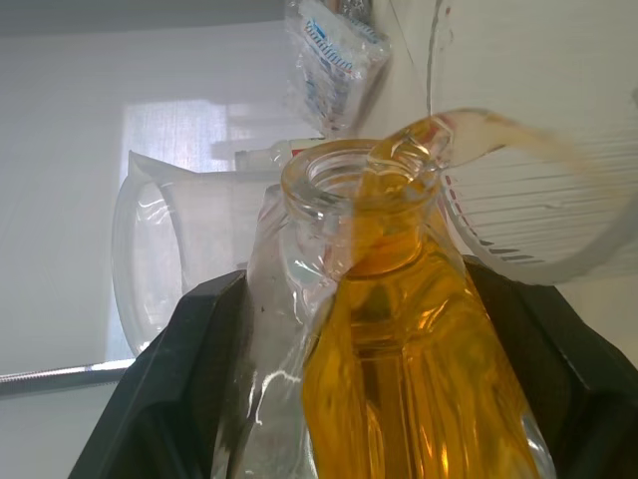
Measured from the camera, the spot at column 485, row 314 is 8 cm away.
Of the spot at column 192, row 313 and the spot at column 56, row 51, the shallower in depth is the spot at column 192, row 313.
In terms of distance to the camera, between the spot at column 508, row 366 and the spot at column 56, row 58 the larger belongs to the spot at column 56, row 58.
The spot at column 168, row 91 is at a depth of 83 cm.
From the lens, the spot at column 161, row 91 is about 82 cm away.
